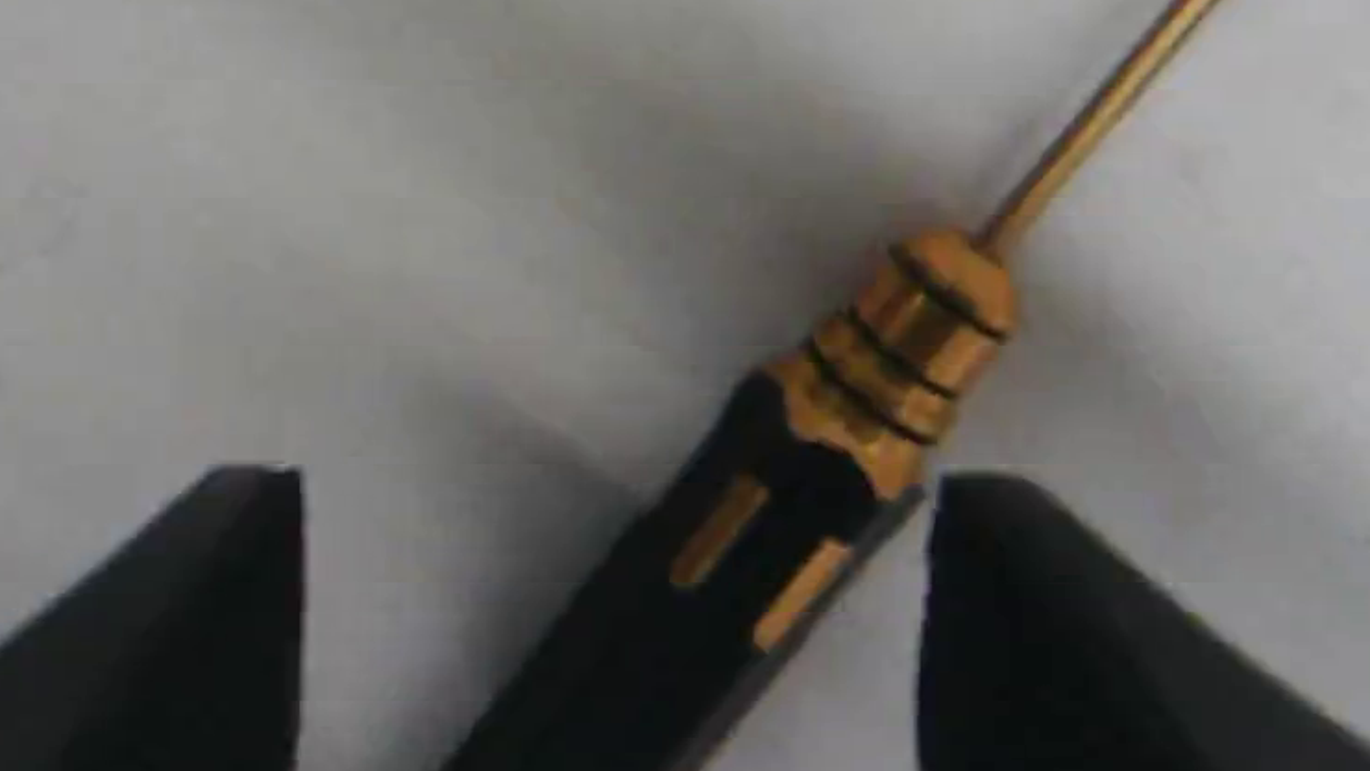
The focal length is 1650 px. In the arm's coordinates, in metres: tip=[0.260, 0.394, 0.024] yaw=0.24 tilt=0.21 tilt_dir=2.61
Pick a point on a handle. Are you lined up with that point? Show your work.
Handle: at (694, 631)
Going straight down, the gripper lands at: (664, 432)
Gap right in the picture ≈ 0.005 m
Gap up in the picture ≈ -0.013 m
Picture right, in the arm's axes = (cos(yaw), sin(yaw)) = (cos(0.24), sin(0.24)) = (0.971, 0.238)
Picture up, in the arm's axes = (-sin(yaw), cos(yaw)) = (-0.238, 0.971)
Move = gap right × picture right + gap up × picture up = 0.005 × (0.971, 0.238) + (-0.013) × (-0.238, 0.971) = (0.008, -0.011) m
New position = tip + move = (0.260, 0.394) + (0.008, -0.011) = (0.268, 0.383) m
Length of the move = √(0.008² + (-0.011)²) = 0.014 m
Lined up (within 0.02 m)? 0.014 < 0.02, so yes
